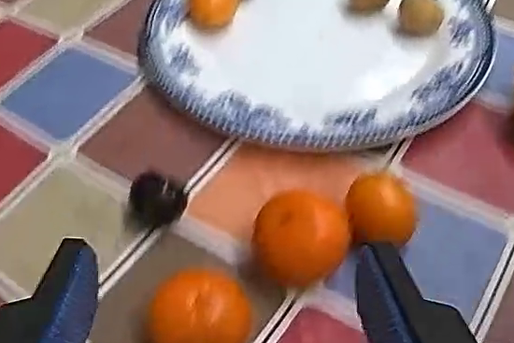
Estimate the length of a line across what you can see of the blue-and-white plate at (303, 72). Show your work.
True span ≈ 21.6 cm
Edges: (141, 39), (493, 39)
Span in the image = 493 - 141 = 352 px
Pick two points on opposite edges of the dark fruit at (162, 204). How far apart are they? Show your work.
True span ≈ 2.6 cm
Edges: (129, 189), (182, 213)
Span in the image = sqrt((182 - 129)^2 + (213 - 189)^2) = 58 px
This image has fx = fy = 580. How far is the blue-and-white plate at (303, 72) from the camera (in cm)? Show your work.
Depth = focal length * true span / span in the image = 580 * 21.6 / 352 = 35.6 cm
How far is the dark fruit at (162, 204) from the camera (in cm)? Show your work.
Depth = focal length * true span / span in the image = 580 * 2.6 / 58 = 26.0 cm
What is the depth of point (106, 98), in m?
0.34
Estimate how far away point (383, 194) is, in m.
0.24
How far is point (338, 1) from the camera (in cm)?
37.6
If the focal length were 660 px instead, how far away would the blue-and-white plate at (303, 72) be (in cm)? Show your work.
Depth = focal length * true span / span in the image = 660 * 21.6 / 352 = 40.5 cm
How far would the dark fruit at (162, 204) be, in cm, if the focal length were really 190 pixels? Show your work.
Depth = focal length * true span / span in the image = 190 * 2.6 / 58 = 8.5 cm
